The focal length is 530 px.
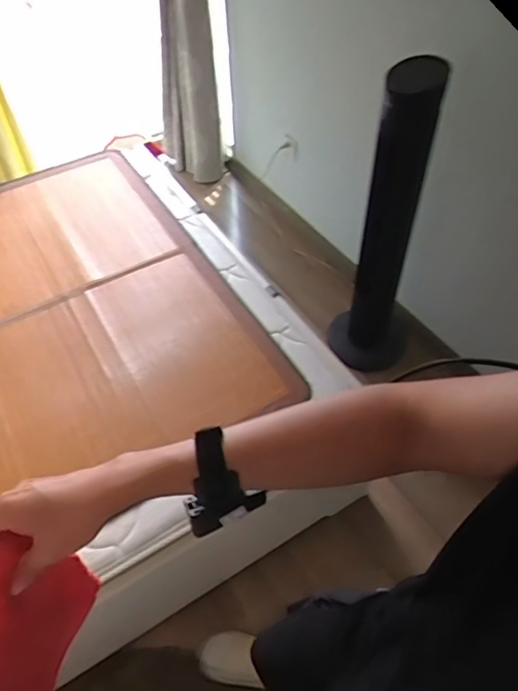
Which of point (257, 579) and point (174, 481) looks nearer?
point (174, 481)

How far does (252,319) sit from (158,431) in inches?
15.94

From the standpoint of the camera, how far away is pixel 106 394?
133.8cm

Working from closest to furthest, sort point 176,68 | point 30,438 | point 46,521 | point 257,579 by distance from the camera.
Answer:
point 46,521
point 30,438
point 257,579
point 176,68

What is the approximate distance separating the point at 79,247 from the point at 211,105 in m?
1.089

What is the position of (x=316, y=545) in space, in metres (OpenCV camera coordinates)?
(0.160, 0.553, 1.453)

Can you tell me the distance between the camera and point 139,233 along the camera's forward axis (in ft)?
5.676

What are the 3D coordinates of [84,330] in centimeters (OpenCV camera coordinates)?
(-47.9, -4.1, 144.8)

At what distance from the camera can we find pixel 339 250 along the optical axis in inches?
87.67

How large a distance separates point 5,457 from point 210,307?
0.647 metres

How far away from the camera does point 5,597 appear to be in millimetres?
418

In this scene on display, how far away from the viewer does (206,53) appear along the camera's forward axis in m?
2.529

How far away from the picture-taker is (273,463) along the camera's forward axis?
1.388ft

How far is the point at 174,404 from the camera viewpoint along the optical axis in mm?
1309

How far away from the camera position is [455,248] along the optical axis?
143.4cm

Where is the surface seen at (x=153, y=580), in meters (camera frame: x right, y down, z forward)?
(-0.274, 0.606, 1.361)

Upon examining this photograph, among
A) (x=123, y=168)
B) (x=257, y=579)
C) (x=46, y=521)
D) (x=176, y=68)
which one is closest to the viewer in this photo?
(x=46, y=521)

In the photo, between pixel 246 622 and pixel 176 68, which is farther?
pixel 176 68

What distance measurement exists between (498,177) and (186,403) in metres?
0.888

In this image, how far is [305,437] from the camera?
41.9 centimetres

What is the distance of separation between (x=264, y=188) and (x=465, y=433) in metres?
2.121

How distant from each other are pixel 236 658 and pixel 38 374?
86.2cm

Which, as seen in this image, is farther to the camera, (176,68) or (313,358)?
(176,68)
